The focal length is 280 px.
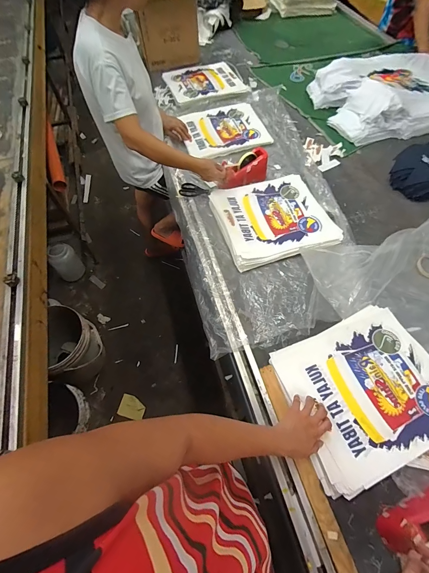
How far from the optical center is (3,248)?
0.926 m

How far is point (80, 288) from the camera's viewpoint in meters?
1.842

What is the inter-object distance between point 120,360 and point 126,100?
1.279 m

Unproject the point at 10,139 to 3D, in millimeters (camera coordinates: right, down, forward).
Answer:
(-899, -646, 1224)

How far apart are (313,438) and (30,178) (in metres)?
1.309

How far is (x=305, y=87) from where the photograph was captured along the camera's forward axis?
150.8 cm

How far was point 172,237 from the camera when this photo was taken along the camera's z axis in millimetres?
1698

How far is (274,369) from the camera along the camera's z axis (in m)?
0.749

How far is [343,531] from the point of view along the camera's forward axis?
0.589 meters

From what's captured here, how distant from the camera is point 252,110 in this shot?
1.359 meters

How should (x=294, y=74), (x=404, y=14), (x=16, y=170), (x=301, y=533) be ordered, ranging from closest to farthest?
(x=301, y=533) → (x=16, y=170) → (x=294, y=74) → (x=404, y=14)

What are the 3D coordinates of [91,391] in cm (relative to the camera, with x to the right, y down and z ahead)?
(-66.6, 56.5, 150.2)

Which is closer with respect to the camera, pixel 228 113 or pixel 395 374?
pixel 395 374

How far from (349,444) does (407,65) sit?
1.862 meters

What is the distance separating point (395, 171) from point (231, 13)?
5.348 feet

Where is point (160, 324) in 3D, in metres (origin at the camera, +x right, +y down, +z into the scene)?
(-0.333, 0.232, 1.720)

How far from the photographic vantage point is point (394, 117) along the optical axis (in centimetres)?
122.9

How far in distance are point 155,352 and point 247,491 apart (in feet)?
3.660

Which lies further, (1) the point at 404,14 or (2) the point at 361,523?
(1) the point at 404,14

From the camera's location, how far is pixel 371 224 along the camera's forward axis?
1014 millimetres

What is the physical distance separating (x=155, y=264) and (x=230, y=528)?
1.641 metres

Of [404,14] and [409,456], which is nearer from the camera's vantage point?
[409,456]

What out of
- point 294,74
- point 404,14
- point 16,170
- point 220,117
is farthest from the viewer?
point 404,14
